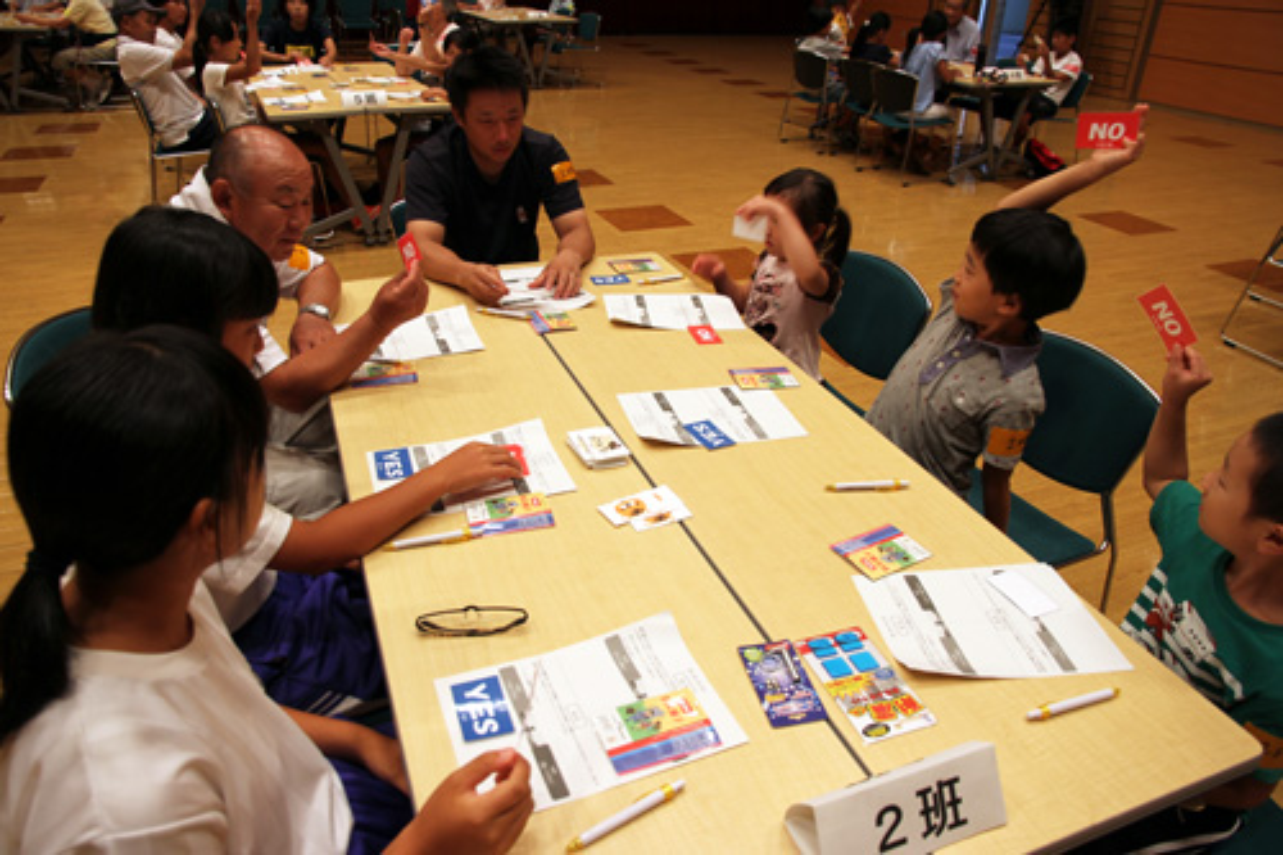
open gripper how much for the white pen at column 627, row 815? Answer: Close to 1.1 cm.
Give an estimate of the overall length of the white paper on table at column 583, row 707. Answer: close to 27.7 cm
Let me know the depth of the white paper on table at column 583, row 707. Answer: Its depth is about 103.6 cm.
What's the 3D distance the colorful booklet at column 863, row 684 to the white paper on table at column 583, row 707? Answer: About 30.2 cm apart.
So how far is the child sitting in background at column 991, row 337 from the white pen at column 627, row 815? Answer: About 103.9 cm.
